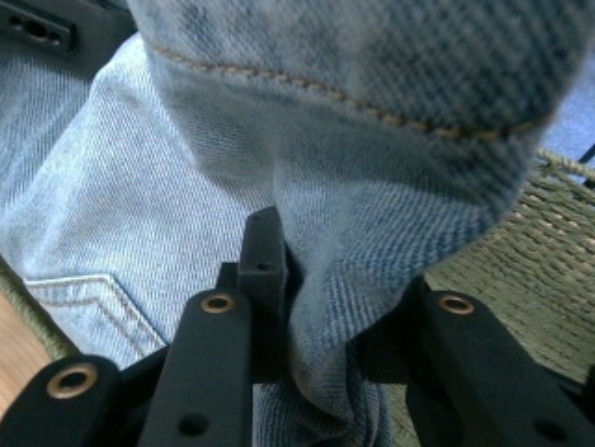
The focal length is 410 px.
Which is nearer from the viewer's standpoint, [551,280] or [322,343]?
[322,343]

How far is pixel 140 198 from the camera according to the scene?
123 mm

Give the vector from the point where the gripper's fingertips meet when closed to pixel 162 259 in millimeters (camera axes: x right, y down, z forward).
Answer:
(-44, 5, 11)

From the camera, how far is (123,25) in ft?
0.336

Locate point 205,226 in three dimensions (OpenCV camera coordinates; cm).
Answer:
(-2.8, 0.1, 12.0)

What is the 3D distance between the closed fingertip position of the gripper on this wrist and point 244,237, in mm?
26

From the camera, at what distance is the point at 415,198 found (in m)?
0.063

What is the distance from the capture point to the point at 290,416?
3.35 inches

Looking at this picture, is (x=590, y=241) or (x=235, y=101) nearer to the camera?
(x=235, y=101)

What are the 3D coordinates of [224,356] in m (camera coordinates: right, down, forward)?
(-0.011, 0.020, 0.060)

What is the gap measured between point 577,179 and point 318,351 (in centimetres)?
23.5

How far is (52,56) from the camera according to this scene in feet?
0.365

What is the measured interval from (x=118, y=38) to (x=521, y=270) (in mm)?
304

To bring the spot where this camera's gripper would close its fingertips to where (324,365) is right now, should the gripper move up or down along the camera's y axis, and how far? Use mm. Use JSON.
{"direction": "down", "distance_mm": 20}

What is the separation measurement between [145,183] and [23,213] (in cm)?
5.7

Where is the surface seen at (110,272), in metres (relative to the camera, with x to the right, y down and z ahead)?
(-0.060, 0.016, 0.126)

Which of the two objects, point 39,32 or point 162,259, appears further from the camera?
point 162,259

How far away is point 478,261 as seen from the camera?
33.0 cm

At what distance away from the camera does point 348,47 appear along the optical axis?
0.053 m

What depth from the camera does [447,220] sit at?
2.44 inches

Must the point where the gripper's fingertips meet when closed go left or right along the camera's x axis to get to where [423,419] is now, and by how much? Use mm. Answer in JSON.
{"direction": "right", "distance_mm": 20}

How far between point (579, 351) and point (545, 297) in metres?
0.040

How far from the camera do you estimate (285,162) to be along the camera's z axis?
8.1 centimetres

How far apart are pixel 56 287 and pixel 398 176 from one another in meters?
0.123

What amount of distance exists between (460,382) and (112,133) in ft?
0.367

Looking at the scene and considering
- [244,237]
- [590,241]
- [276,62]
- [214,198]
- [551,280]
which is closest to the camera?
[276,62]

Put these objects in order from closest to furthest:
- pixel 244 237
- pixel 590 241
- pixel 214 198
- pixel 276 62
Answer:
pixel 276 62 < pixel 244 237 < pixel 214 198 < pixel 590 241
